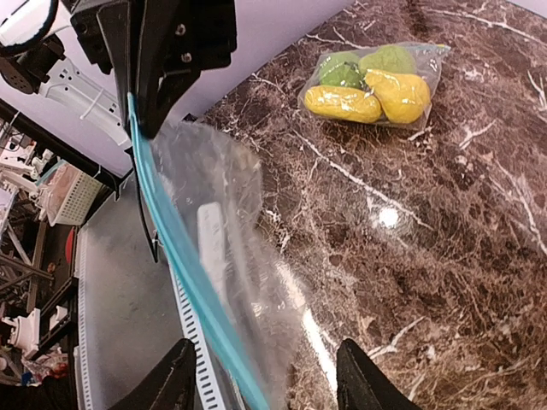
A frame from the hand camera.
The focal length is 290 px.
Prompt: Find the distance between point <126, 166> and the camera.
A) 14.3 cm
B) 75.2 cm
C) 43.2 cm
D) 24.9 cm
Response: B

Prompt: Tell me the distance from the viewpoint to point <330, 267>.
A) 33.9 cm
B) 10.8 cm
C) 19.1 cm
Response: A

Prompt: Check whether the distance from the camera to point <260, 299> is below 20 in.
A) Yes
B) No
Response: A

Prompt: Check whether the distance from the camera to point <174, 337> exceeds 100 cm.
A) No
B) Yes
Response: A

